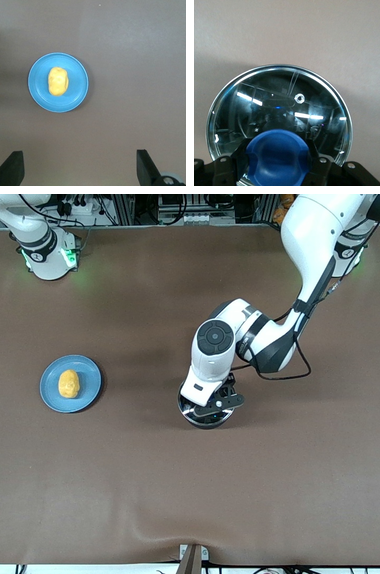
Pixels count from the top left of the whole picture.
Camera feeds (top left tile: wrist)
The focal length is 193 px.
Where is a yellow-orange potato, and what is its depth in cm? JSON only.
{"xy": [58, 81], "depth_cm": 59.3}
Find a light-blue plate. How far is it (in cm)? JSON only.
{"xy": [77, 93], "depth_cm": 64.6}
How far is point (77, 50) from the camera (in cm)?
63.2
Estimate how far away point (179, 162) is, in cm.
68.4
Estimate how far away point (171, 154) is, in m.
0.68
